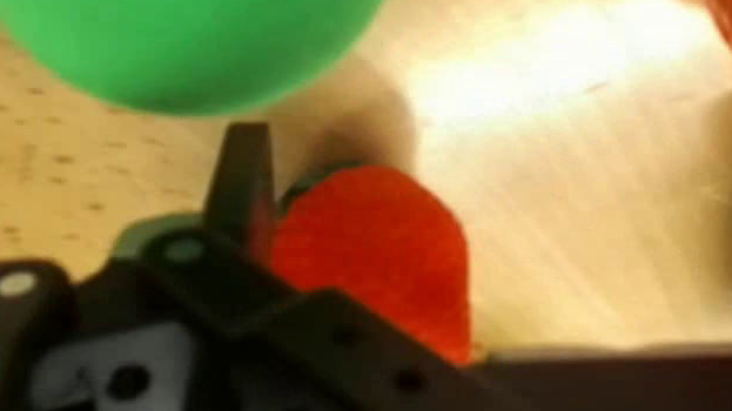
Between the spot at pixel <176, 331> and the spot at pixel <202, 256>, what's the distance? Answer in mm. about 10 mm
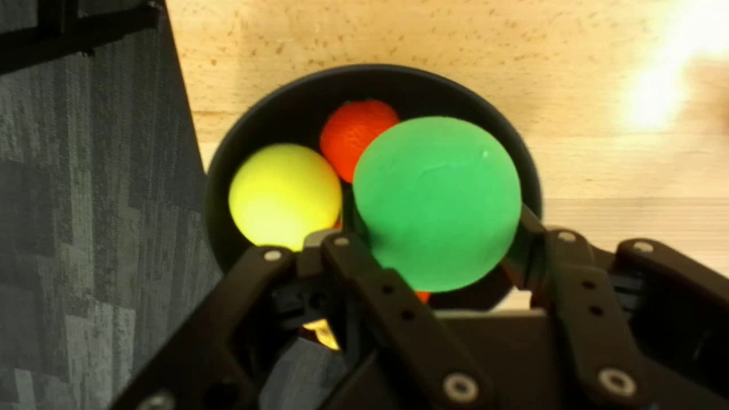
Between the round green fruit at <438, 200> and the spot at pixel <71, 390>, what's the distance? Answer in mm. about 2183 mm
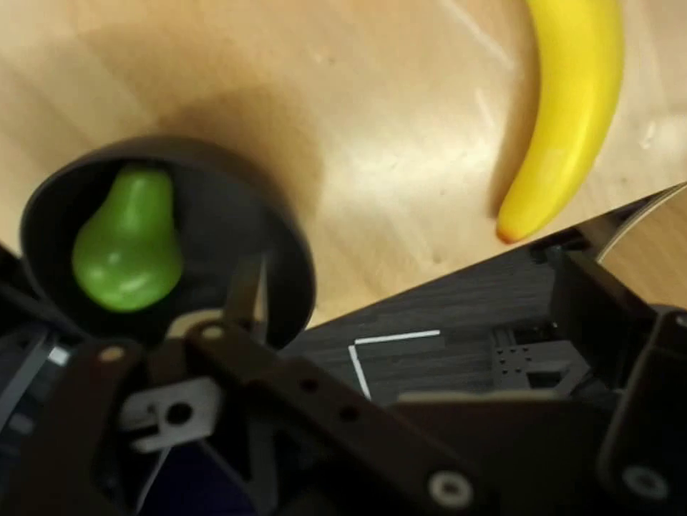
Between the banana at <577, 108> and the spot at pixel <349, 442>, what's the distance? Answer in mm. about 245 mm
